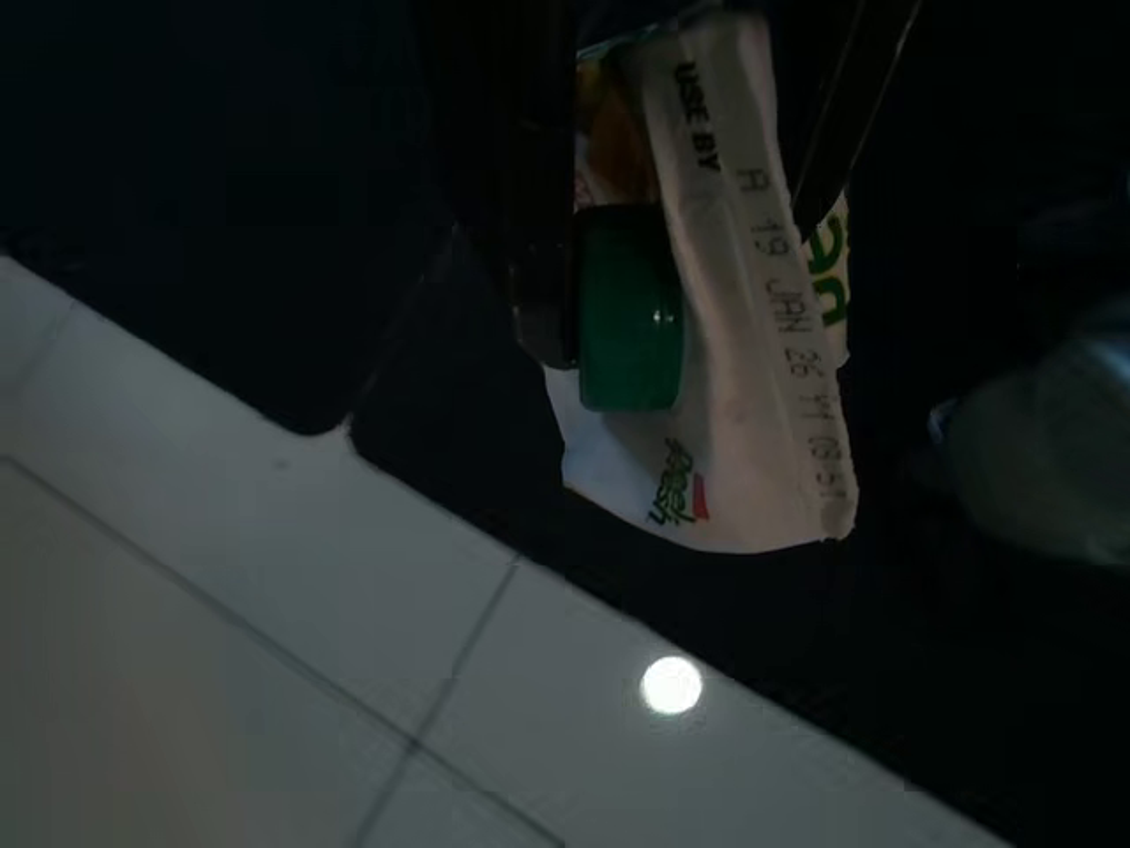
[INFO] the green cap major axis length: 24 millimeters.
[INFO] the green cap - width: 12 millimeters.
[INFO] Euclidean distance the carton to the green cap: 11 millimeters.
